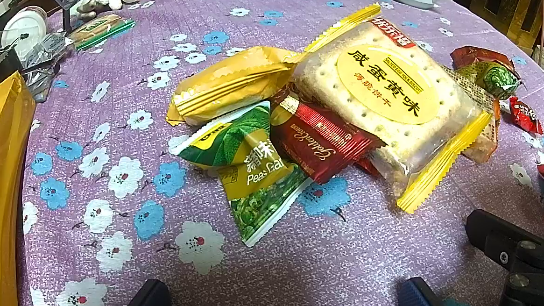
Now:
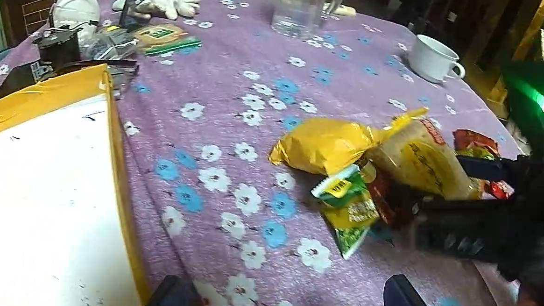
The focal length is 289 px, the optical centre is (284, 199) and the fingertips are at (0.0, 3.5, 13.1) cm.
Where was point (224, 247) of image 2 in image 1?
[77, 248]
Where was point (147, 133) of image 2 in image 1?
[42, 129]
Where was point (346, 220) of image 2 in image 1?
[243, 184]
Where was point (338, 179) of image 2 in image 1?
[219, 124]
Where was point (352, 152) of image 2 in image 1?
[248, 79]
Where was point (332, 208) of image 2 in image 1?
[215, 168]
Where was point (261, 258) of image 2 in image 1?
[126, 255]
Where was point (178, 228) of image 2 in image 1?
[29, 225]
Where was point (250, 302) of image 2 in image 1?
out of view
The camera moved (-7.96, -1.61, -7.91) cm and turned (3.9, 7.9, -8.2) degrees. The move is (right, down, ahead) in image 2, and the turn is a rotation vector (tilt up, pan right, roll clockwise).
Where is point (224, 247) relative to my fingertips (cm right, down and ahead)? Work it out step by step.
In image 1: (77, 248)
Lens distortion: too large to triangulate
Estimated depth ≈ 17.6 cm
Right of the camera = (x - centre x) × depth / focal length = (224 - 284) × 17.6 / 289 = -3.7 cm
Down from the camera = (y - centre y) × depth / focal length = (247 - 199) × 17.6 / 289 = 2.9 cm
Offset = (right, down, depth) - fingertips = (-3.7, 2.9, 17.6) - (0.0, 3.5, 13.1) = (-3.7, -0.6, 4.5) cm
Between the fingers? no
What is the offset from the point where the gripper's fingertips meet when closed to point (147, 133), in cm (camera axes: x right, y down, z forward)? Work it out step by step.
In image 1: (42, 129)
Lens distortion: too large to triangulate
Estimated depth ≈ 21.3 cm
Right of the camera ≈ -11.2 cm
Down from the camera ≈ -5.4 cm
Offset = (right, down, depth) - fingertips = (-11.2, -5.4, 21.3) - (0.0, 3.5, 13.1) = (-11.2, -8.9, 8.2) cm
Between the fingers? no
